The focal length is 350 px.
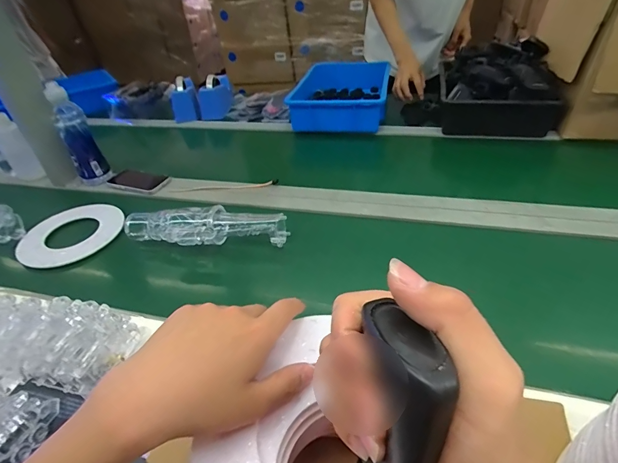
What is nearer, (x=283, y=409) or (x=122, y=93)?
(x=283, y=409)

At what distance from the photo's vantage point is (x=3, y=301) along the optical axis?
1.557 ft

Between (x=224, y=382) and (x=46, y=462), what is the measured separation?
0.417ft

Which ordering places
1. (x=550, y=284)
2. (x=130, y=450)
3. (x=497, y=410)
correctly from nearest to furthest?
(x=497, y=410), (x=130, y=450), (x=550, y=284)

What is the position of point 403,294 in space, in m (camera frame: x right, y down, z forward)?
(0.039, 0.026, 0.144)

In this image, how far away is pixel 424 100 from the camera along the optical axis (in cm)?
105.3

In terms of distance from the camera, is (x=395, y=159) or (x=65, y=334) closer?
(x=65, y=334)

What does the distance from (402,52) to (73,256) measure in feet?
3.295

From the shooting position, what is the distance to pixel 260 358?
260 millimetres

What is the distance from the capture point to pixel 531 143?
0.908 meters

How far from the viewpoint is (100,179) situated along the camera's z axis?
2.882 feet

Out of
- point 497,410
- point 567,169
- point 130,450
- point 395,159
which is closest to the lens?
point 497,410

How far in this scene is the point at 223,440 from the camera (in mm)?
258

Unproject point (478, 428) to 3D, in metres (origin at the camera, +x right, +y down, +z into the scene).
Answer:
(0.060, 0.070, 0.124)

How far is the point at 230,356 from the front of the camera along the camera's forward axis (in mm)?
242

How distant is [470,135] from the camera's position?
954 mm

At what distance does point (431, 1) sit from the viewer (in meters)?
1.058

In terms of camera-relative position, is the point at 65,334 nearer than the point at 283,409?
No

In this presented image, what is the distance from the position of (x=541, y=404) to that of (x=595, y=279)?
39.7cm

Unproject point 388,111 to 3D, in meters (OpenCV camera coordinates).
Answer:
(0.263, -0.398, 1.162)

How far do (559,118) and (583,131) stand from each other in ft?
0.192

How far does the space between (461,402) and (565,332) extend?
72.6 centimetres

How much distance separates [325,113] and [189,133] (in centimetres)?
53.7
